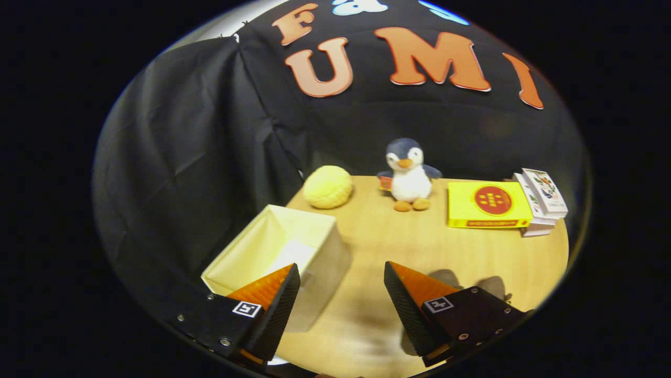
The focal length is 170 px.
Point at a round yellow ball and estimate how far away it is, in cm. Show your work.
Position in the image: (327, 186)
Endpoints: (302, 187), (353, 187)
Size in pixels = 353 - 302 = 51 px
Actual size ~ 16.0 cm
Depth = focal length * actual size / size in pixels = 170 * 16.0 / 51 = 53.3 cm
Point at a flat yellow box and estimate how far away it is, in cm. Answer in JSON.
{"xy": [487, 206], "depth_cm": 33.0}
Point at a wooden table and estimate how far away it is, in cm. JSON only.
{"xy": [398, 247], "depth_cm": 38.9}
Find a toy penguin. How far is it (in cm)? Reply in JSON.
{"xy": [409, 173], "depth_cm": 43.7}
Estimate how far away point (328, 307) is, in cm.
29.3
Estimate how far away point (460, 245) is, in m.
0.33
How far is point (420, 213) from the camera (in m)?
0.45
